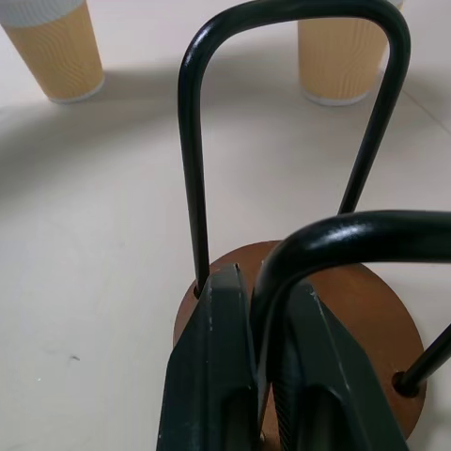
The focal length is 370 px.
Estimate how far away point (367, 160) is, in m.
0.12
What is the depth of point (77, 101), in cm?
30.7
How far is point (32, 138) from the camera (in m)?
0.28
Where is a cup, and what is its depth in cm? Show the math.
Position in the image: (51, 33)
Edges: (23, 57), (88, 16)
Span in pixels = sqrt((88 - 23)^2 + (57 - 16)^2) = 77 px
Actual span: about 5.9 cm
Distance from the camera = focal length * actual span / span in pixels = 370 * 5.9 / 77 = 28.4 cm
